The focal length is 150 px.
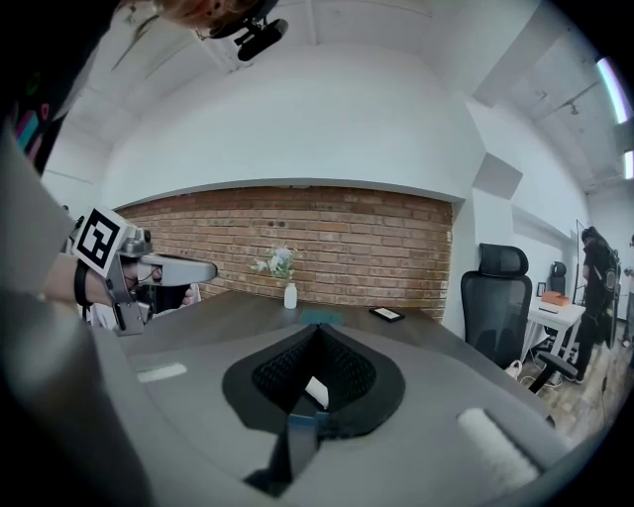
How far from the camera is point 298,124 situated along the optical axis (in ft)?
2.289

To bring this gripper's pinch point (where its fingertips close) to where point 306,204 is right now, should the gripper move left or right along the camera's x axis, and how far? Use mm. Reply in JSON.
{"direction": "left", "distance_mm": 67}

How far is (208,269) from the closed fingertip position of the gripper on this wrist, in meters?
0.167

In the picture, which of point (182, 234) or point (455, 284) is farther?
point (182, 234)

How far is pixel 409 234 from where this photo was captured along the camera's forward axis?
0.769 metres

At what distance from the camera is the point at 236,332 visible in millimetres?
438

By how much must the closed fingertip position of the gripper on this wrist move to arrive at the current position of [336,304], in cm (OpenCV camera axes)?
(10.1, 24.9, 69.7)

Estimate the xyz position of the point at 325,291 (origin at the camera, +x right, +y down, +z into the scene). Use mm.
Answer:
(33, 228, 813)

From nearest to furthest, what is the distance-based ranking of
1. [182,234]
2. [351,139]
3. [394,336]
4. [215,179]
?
1. [394,336]
2. [351,139]
3. [215,179]
4. [182,234]

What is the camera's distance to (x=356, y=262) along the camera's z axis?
79.8 centimetres

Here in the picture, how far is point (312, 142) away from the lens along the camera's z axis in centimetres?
69.0

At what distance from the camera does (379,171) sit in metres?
0.659

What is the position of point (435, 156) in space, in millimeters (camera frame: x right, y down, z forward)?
(647, -525, 626)

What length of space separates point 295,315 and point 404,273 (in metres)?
0.623

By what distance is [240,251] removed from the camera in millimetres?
866

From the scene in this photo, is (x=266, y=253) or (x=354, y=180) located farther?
(x=266, y=253)

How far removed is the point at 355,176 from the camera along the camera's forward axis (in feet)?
2.199

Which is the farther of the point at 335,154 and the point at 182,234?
the point at 182,234

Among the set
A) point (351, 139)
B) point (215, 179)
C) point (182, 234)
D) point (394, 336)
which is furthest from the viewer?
point (182, 234)

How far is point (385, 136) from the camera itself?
65.3 cm

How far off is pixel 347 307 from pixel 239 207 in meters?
0.892

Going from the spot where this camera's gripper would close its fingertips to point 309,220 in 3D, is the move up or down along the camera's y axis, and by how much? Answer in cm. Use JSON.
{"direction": "up", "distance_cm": 22.4}

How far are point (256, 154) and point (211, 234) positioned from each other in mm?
600

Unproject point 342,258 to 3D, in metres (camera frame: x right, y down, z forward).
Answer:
(0.124, 0.045, 0.806)

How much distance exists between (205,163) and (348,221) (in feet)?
3.274

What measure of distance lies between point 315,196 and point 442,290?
3.120 feet

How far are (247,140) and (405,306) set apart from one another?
136.5 centimetres
